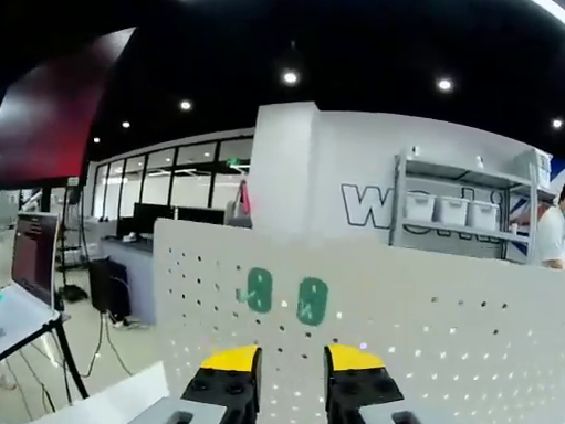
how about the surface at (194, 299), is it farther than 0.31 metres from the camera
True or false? false
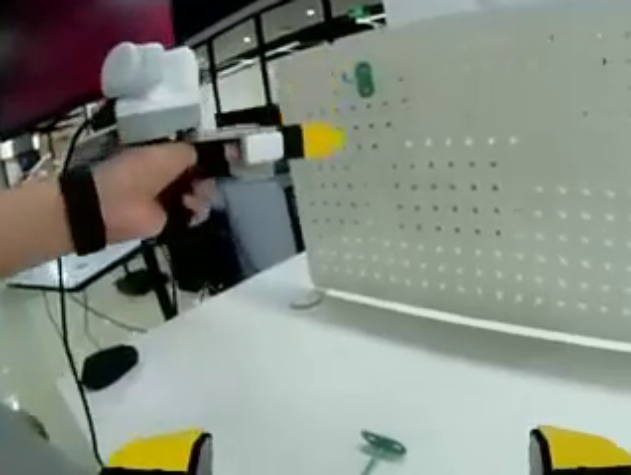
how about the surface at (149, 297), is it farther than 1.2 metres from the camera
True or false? true
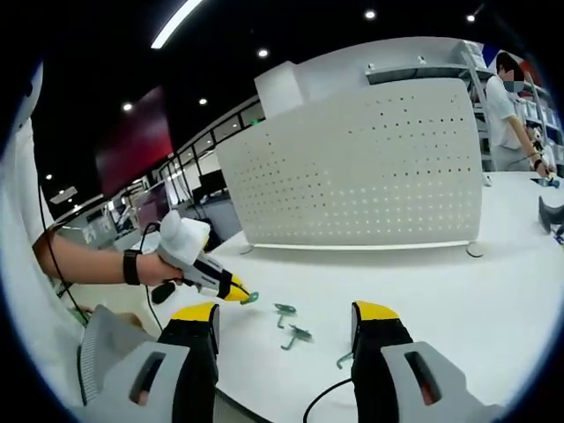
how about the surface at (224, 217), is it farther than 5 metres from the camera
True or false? false
